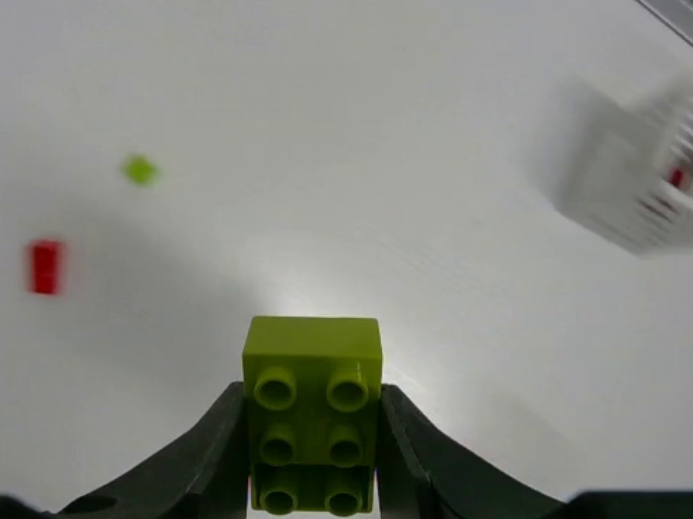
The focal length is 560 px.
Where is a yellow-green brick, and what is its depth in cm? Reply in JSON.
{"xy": [311, 367], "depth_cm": 12.6}
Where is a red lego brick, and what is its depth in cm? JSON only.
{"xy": [46, 253], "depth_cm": 34.7}
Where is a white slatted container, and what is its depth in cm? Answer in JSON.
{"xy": [666, 194], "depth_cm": 31.5}
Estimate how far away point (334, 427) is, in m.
0.13
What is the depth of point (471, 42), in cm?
40.3
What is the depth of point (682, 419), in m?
0.43
